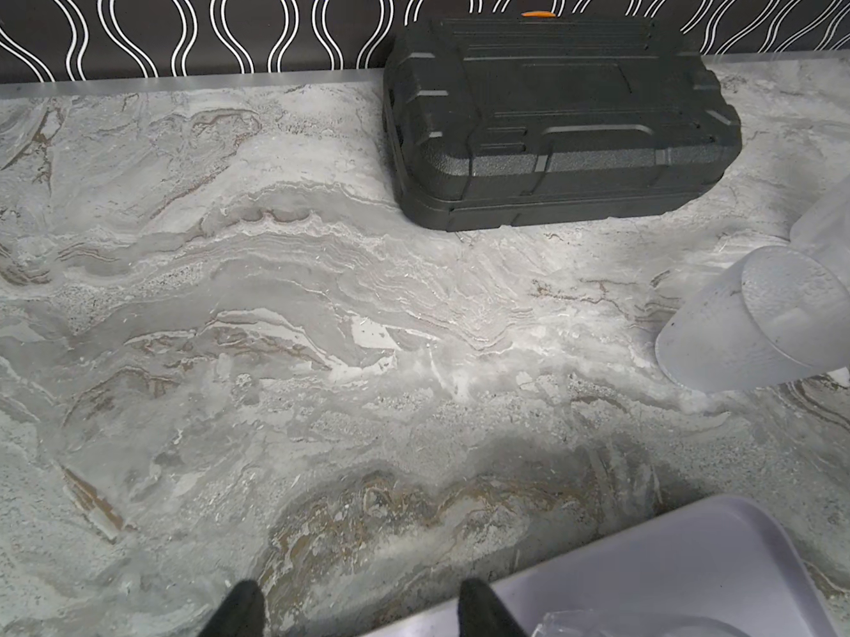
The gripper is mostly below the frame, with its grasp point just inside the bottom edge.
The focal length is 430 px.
Q1. Looking down the gripper's axis, how far ahead of the tips is the lilac tray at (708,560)?
A1. About 119 mm

Q2. How far left or right, up or down, and forward or back must the fingertips move to reach the black case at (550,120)?
A2. Right by 123 mm / up by 93 mm / forward by 257 mm

Q3. how far left or right do the fingers have to go to be in line with the lilac tray
A3. Right by 209 mm

